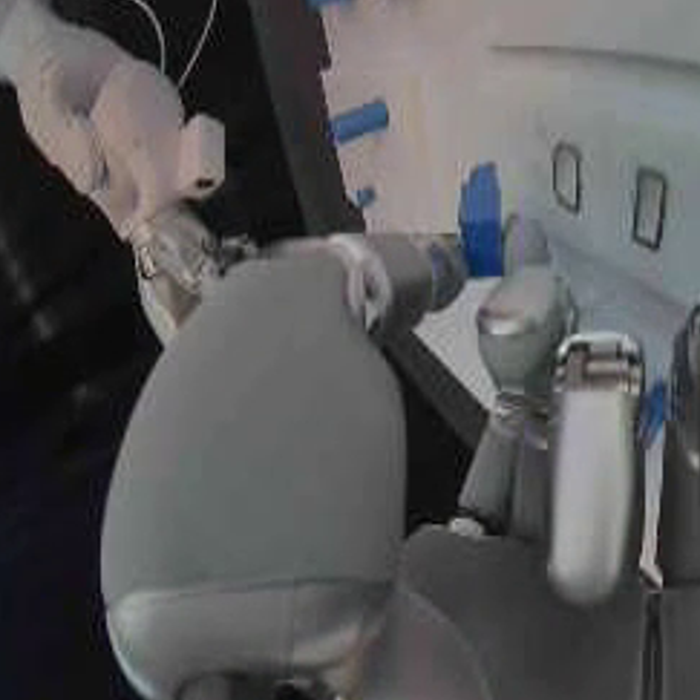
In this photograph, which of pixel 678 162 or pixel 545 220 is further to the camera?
pixel 545 220

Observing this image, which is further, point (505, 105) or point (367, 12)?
point (367, 12)

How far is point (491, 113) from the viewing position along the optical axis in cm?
15.8

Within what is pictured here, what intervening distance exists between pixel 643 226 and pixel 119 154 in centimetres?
39.3

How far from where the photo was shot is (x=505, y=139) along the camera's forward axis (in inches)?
6.11

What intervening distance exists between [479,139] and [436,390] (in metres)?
0.288

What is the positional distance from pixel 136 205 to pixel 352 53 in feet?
0.775

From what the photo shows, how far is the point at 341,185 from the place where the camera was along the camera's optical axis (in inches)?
17.31

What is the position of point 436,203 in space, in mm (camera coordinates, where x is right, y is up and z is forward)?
(54, 75, 236)

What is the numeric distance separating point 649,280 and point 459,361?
20.7 cm

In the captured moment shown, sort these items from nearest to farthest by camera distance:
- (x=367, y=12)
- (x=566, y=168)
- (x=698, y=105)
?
(x=698, y=105), (x=566, y=168), (x=367, y=12)

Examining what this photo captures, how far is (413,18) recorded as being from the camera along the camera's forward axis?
18.5 centimetres

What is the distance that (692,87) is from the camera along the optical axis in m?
0.072

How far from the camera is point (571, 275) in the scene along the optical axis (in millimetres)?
158

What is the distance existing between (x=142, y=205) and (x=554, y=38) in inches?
13.76

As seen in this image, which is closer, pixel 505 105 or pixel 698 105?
pixel 698 105

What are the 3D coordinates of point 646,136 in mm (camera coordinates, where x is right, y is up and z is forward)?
(91, 54, 89)

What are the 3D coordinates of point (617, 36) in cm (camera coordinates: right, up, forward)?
(7.9, 7.8, 8.3)

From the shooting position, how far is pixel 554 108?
0.121 meters

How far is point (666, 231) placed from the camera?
0.314ft

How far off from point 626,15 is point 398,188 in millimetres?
198

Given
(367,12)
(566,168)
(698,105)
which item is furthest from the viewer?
(367,12)

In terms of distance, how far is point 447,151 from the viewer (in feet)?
0.662
